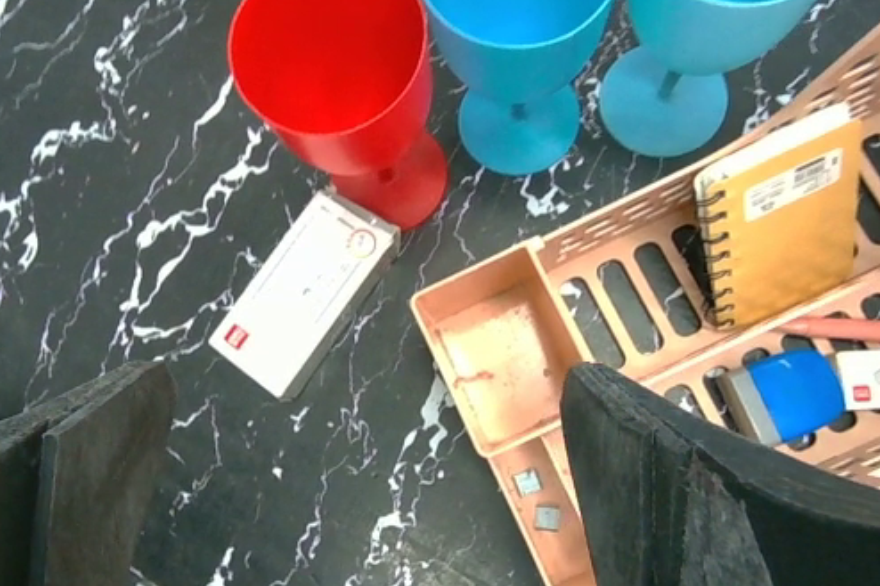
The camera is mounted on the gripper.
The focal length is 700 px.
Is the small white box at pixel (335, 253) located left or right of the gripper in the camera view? left
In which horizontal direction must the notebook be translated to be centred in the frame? left
